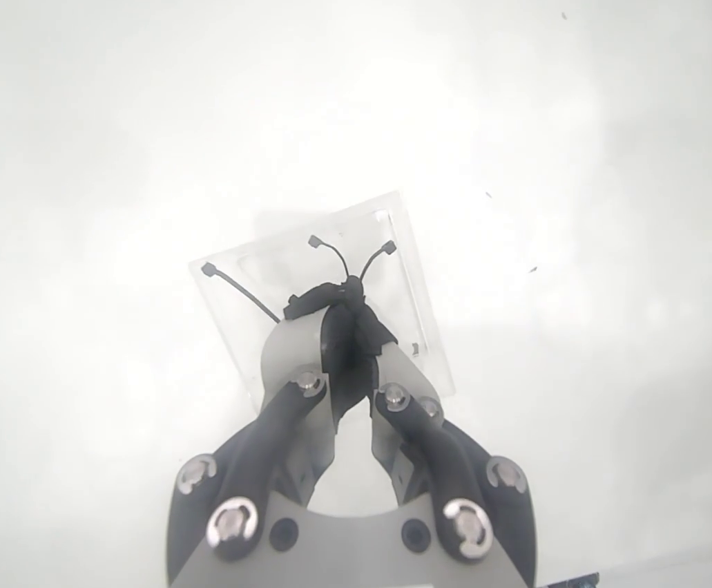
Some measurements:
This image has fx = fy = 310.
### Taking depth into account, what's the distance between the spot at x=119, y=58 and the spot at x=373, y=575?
The distance is about 22.6 centimeters.

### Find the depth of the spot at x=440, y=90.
Close to 15.6 centimeters.

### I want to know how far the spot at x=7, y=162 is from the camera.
Its depth is about 16.5 centimeters.

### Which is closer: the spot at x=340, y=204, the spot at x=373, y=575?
The spot at x=373, y=575, I think.

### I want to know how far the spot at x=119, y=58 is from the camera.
The depth is 15.6 centimeters.

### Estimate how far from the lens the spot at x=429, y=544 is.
That's 5.5 centimeters.

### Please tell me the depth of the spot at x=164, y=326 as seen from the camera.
17.8 centimeters, roughly.

